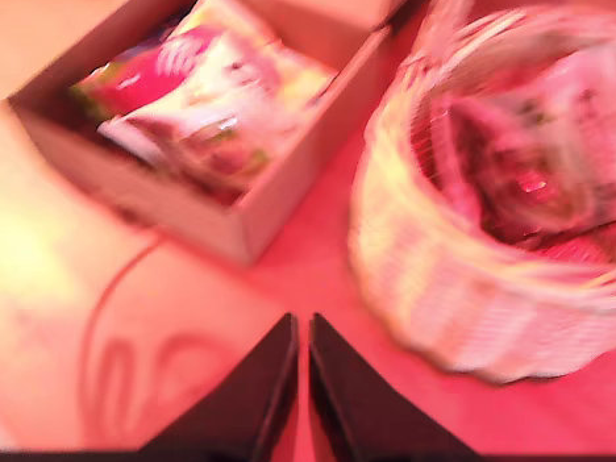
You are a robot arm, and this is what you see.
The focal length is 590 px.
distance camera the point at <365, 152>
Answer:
Looks like 459 millimetres.
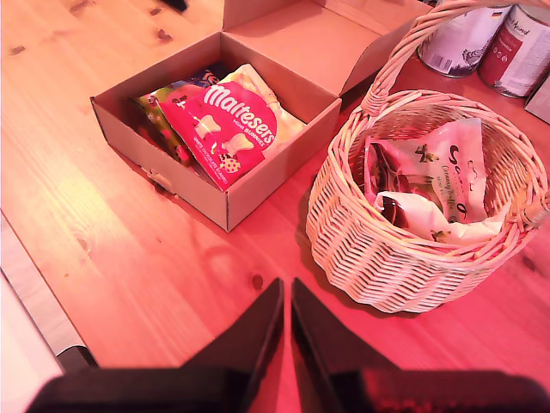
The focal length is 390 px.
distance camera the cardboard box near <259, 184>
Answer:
Looks like 396 millimetres.
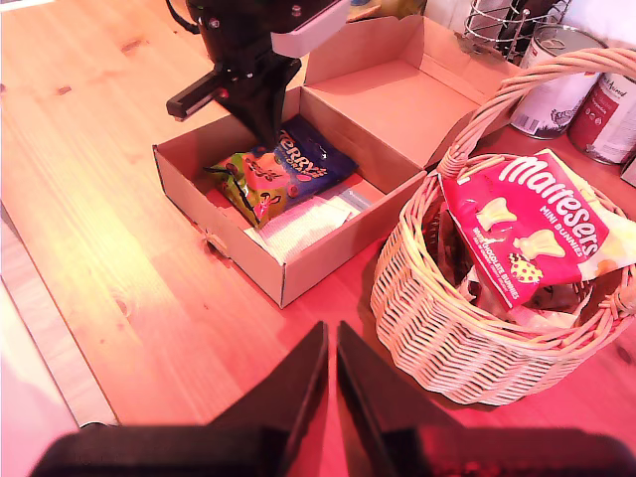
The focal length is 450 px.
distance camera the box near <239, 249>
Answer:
Looks like 414 millimetres.
